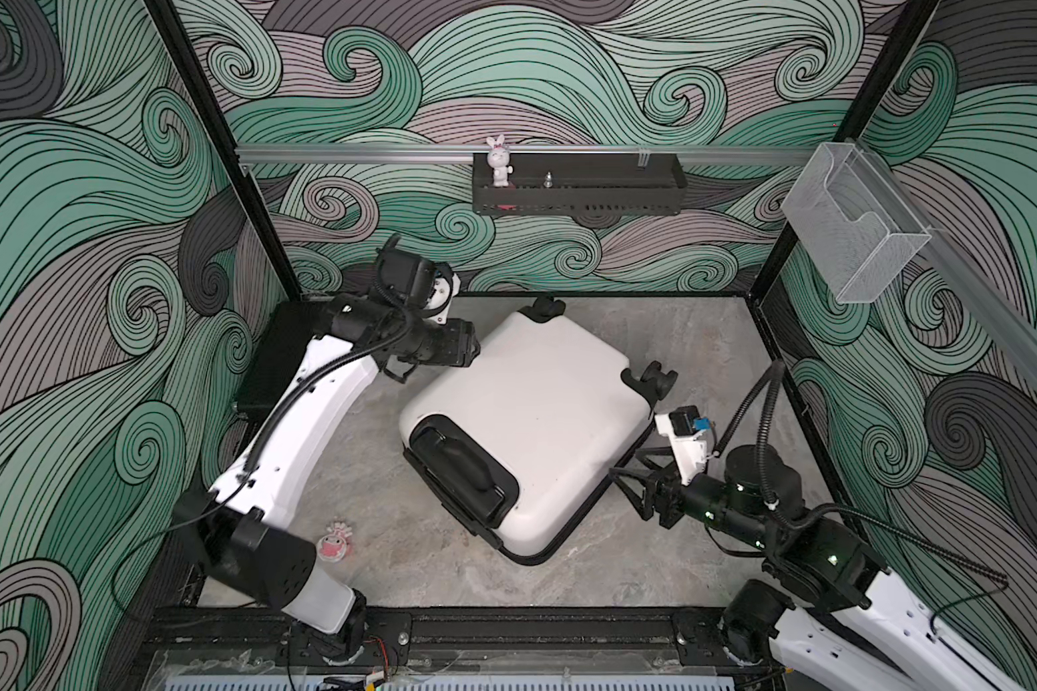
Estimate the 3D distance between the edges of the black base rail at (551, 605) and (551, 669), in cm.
8.5
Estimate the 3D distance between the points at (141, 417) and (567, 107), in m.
0.900
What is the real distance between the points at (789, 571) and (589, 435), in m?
0.305
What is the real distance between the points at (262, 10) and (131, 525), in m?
0.835
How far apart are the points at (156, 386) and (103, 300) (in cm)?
17.1
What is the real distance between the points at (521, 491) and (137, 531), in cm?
59.5
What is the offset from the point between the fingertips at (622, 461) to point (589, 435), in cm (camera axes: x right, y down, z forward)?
-4.0, -2.8, 4.5
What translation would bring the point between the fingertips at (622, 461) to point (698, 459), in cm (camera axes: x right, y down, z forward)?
7.3, -2.5, -8.8
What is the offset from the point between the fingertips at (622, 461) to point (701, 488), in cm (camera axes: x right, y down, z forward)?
7.2, 0.6, -10.0
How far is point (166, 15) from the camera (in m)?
0.775
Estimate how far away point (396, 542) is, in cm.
84.5
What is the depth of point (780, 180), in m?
1.034
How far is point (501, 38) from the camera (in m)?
0.830
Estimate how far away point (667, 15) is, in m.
0.805
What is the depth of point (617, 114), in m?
0.929
